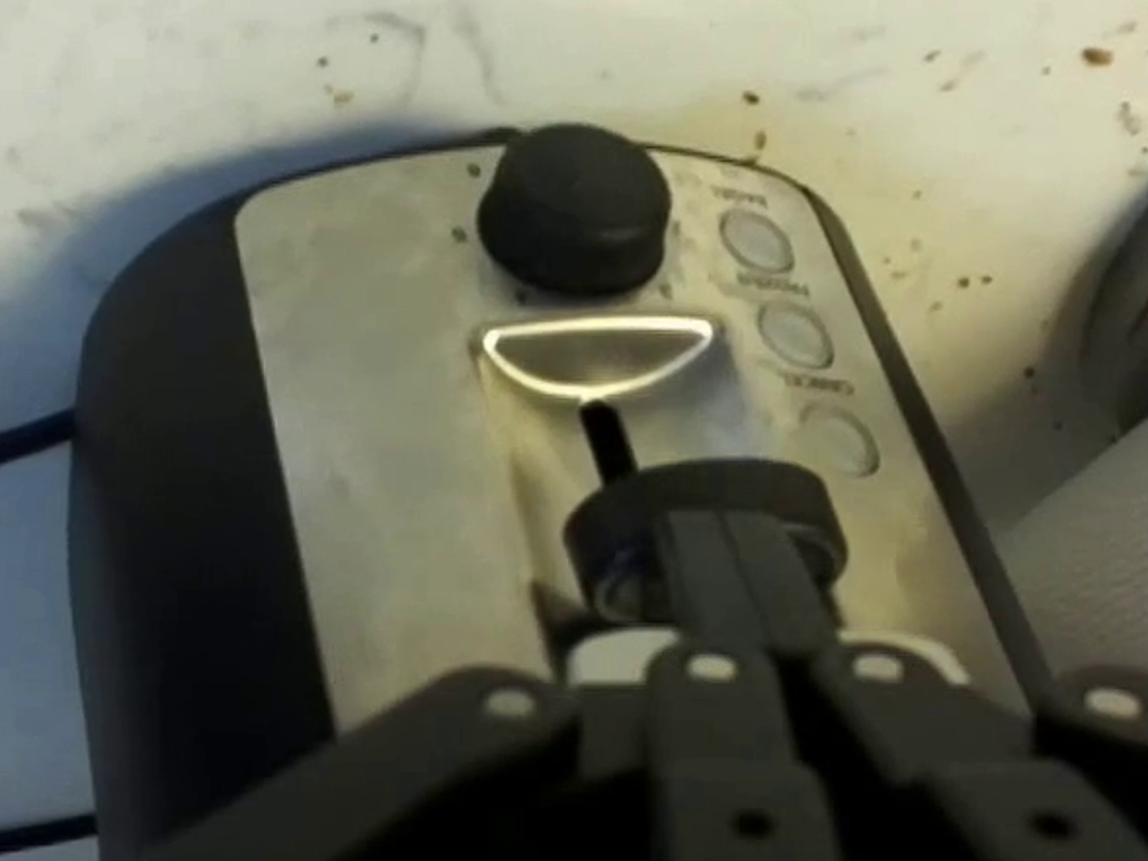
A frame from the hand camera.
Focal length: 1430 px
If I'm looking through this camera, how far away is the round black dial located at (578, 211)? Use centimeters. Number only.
21.4

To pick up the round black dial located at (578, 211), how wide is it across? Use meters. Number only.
0.028

